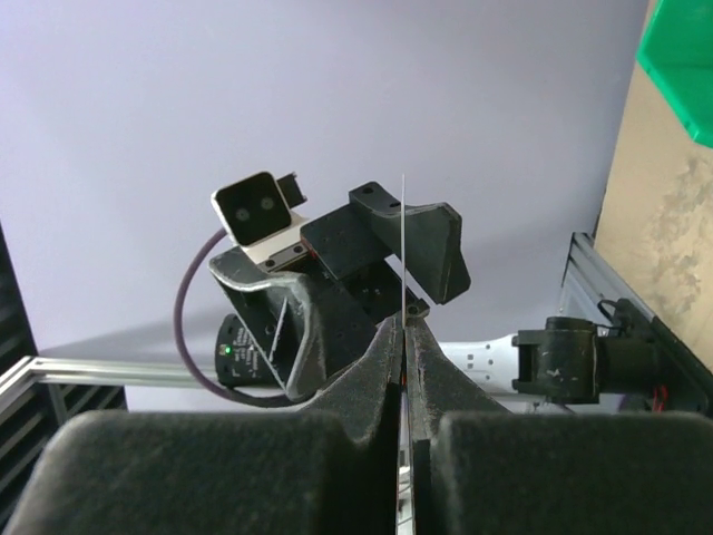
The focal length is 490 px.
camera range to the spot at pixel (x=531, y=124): 67.8 cm
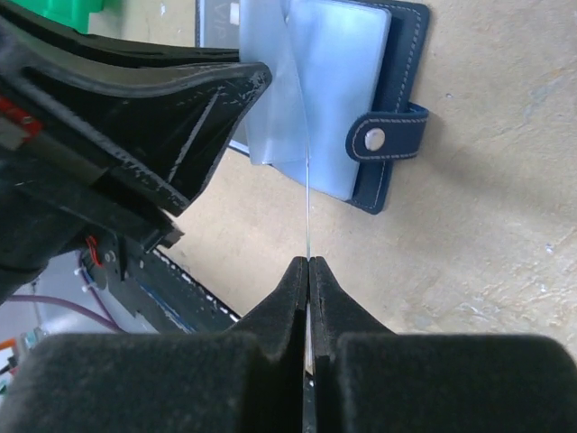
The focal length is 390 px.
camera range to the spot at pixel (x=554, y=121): 14.7 cm
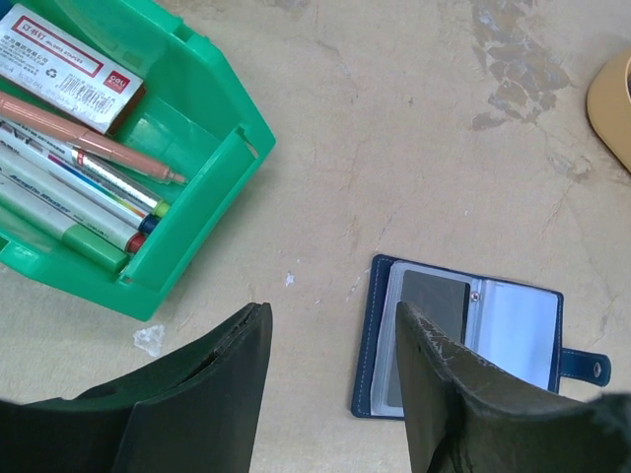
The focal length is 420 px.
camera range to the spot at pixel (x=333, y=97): 29.1 cm
